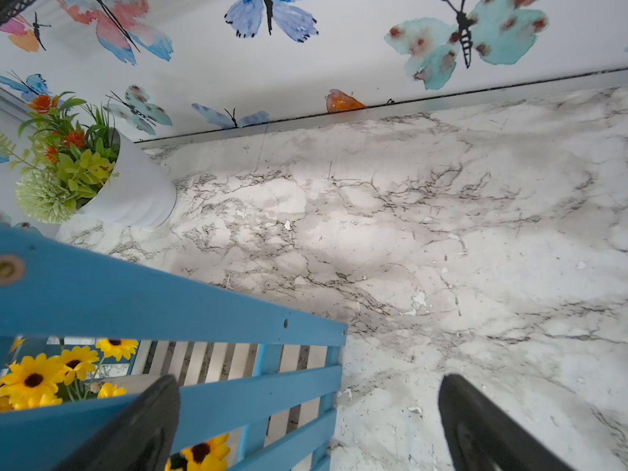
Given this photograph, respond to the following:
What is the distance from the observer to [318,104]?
410 mm

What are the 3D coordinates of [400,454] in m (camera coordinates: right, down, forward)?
(0.075, 0.177, 0.241)

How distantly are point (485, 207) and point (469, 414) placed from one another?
245 mm

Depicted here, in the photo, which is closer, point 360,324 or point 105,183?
point 360,324

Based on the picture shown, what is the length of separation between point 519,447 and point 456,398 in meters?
0.025

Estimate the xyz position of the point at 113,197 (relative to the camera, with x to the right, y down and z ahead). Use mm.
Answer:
(-269, -48, 355)

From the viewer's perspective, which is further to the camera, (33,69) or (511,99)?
(33,69)

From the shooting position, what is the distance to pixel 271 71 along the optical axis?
373 mm

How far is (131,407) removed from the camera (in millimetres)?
76

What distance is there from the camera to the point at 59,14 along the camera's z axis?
0.351 metres

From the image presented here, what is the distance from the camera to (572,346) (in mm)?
224

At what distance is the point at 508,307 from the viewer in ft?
0.813

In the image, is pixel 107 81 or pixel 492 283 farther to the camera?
pixel 107 81

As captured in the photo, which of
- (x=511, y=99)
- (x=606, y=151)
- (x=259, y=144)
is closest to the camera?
(x=606, y=151)

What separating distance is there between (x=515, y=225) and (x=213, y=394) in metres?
0.285

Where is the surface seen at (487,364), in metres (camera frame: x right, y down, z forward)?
(0.147, 0.103, 0.240)

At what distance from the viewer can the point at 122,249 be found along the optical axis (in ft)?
1.574

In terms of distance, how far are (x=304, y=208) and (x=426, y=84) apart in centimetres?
20.7

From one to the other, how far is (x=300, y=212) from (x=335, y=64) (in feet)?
0.582

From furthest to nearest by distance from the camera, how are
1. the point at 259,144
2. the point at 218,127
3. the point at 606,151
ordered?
the point at 218,127
the point at 259,144
the point at 606,151

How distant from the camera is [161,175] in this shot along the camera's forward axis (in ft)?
1.414

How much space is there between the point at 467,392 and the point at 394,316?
19.7 centimetres

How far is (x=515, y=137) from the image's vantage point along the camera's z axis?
0.292 m
